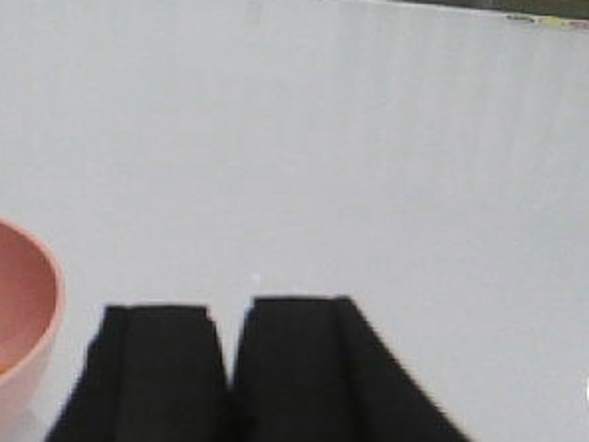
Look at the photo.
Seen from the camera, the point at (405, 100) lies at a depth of 70 centimeters.
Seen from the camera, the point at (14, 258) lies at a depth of 38 centimeters.
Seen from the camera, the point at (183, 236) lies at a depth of 51 centimeters.
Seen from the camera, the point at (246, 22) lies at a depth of 81 centimeters.
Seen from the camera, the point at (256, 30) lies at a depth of 80 centimeters.
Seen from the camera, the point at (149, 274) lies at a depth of 47 centimeters.
